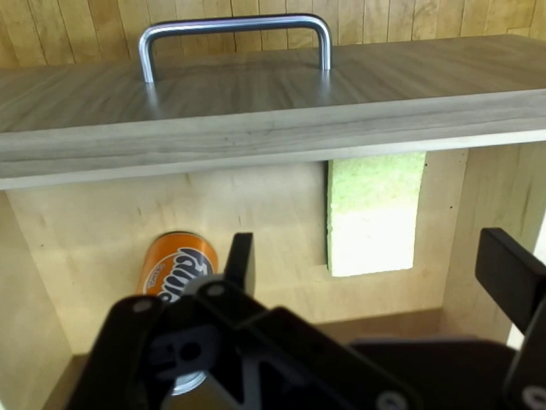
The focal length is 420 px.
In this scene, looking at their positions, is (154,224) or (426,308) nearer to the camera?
(154,224)

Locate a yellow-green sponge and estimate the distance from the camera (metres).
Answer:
(375, 216), 0.313 metres

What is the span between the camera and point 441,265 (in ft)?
1.21

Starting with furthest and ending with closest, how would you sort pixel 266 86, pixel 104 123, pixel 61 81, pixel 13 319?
pixel 13 319 > pixel 61 81 > pixel 266 86 > pixel 104 123

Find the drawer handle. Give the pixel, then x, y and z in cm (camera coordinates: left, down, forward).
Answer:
(236, 24), at (2.0, -9.9, 22.7)

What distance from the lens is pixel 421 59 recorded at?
0.25 m

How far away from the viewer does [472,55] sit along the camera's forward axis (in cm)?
25.6

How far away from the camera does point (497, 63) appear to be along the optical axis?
0.23 m

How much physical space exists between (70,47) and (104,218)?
742 mm

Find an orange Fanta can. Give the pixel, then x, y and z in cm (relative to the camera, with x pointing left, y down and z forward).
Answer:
(179,262), at (6.5, 4.0, 29.1)

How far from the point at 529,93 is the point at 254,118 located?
0.410 feet

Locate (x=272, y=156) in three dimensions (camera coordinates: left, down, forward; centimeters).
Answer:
(0.0, -2.2, 18.7)

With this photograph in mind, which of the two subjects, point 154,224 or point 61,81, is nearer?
point 61,81

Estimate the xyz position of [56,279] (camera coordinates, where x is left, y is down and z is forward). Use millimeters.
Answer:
(172, 59, 338)

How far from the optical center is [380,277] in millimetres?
367

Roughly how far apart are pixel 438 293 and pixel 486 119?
9.35 inches

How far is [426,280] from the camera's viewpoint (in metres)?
0.38

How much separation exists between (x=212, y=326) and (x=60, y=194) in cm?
24.2

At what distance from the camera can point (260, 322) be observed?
9.4 cm

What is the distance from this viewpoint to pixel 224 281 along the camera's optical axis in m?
0.12
